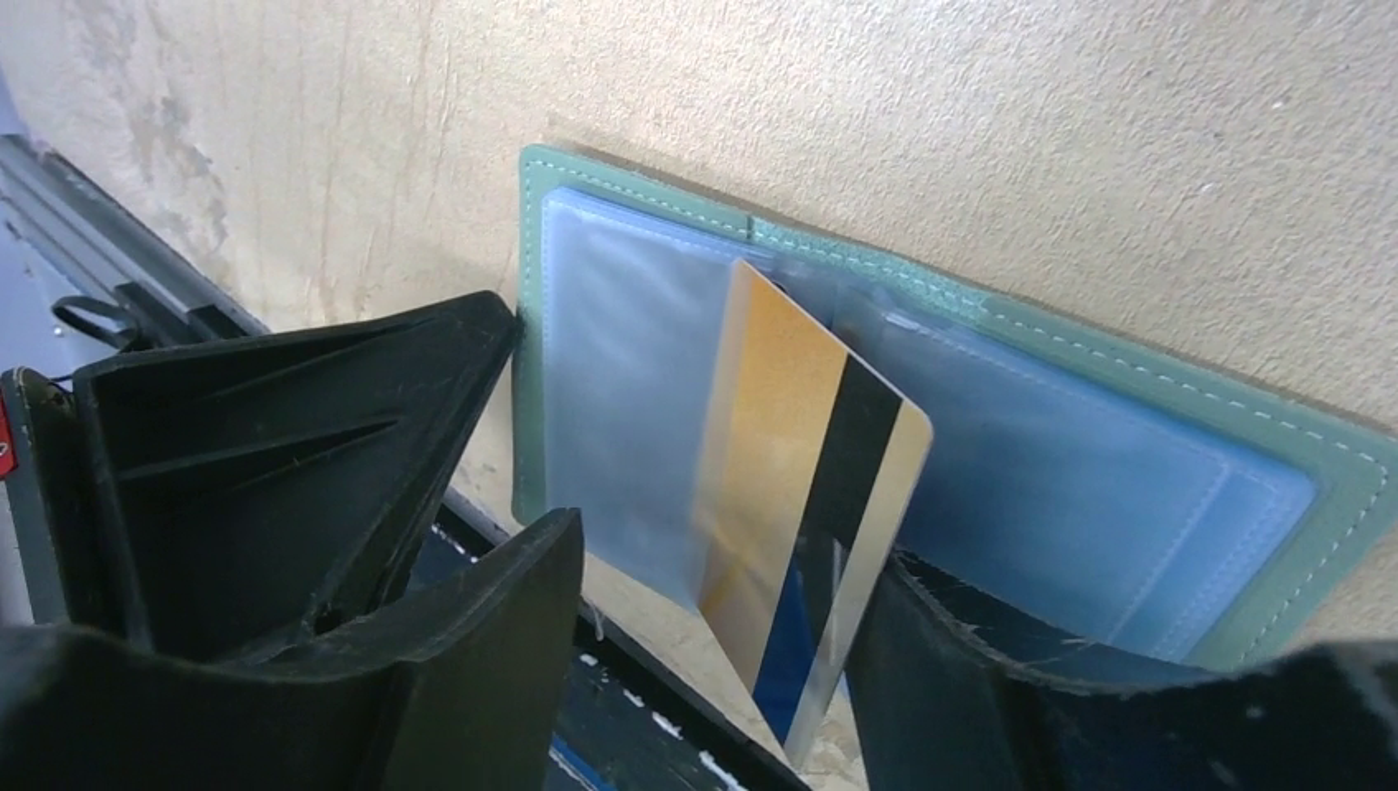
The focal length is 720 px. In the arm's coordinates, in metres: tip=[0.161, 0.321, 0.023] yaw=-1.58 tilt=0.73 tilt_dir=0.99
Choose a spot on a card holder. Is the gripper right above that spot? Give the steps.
Card holder: at (1148, 501)
Where the gripper would land: (721, 517)
Gap right in the picture ≈ 0.074 m
Gap up in the picture ≈ 0.028 m
Picture right, in the arm's axes = (cos(yaw), sin(yaw)) = (cos(-1.58), sin(-1.58)) = (-0.009, -1.000)
Picture up, in the arm's axes = (-sin(yaw), cos(yaw)) = (1.000, -0.009)
Move = gap right × picture right + gap up × picture up = 0.074 × (-0.009, -1.000) + 0.028 × (1.000, -0.009) = (0.027, -0.074) m
Goal = tip + move = (0.161, 0.321) + (0.027, -0.074) = (0.188, 0.247) m
Distance to move = √(0.027² + (-0.074)²) = 0.079 m
Lined up (within 0.02 m)? 0.079 ≥ 0.02, so no
